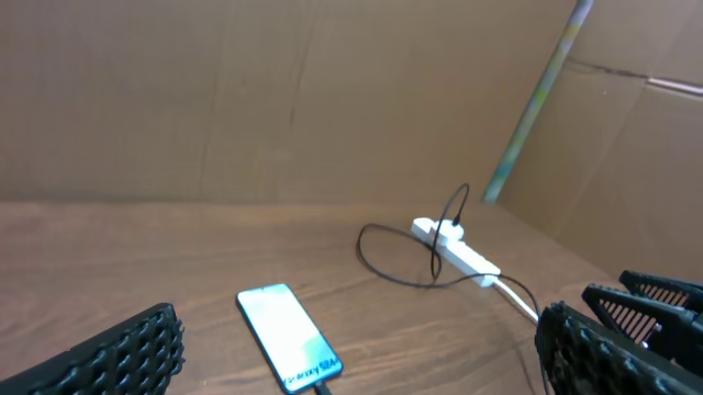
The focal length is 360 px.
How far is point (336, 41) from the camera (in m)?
0.639
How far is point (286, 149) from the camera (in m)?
0.699
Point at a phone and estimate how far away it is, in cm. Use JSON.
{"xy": [301, 356], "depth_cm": 40.7}
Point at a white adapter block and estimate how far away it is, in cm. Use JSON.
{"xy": [455, 251], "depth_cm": 70.1}
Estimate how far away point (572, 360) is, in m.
0.076
